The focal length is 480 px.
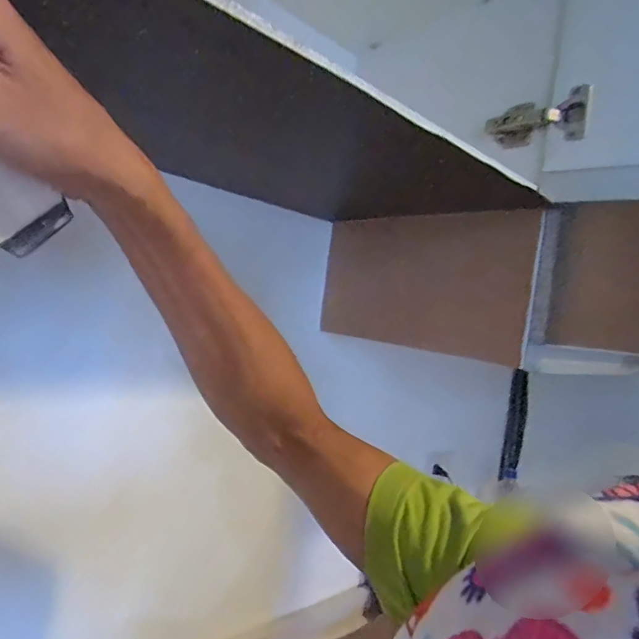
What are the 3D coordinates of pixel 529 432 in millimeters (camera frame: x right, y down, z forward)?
(560, 301, 1287)

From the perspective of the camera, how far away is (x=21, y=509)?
26.32 inches

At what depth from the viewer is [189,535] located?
835 mm

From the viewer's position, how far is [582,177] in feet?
1.906

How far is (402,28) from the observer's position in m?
0.891

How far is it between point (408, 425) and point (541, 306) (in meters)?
0.648

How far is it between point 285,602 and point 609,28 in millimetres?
945

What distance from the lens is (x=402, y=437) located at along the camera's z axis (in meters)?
1.230

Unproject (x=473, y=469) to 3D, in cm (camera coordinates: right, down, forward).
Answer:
(40.3, 39.2, 126.0)

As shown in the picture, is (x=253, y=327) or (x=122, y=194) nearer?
(x=122, y=194)

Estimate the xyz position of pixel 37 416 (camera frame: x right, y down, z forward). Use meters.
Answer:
(-0.398, 0.137, 0.680)

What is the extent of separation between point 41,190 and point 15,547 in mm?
620

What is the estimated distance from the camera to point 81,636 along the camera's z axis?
73.4cm

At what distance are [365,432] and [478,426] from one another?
278 mm

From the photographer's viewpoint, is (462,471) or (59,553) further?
(462,471)

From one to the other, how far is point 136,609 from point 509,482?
36.53 inches

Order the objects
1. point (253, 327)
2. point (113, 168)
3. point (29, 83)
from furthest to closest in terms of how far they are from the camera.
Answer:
point (253, 327) → point (113, 168) → point (29, 83)

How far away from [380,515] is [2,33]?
326 millimetres

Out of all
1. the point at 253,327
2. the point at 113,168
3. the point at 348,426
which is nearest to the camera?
the point at 113,168

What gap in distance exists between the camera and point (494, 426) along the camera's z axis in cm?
119.3

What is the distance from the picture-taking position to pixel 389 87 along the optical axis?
0.981 metres

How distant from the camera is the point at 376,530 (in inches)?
12.46

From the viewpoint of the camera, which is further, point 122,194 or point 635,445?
point 635,445
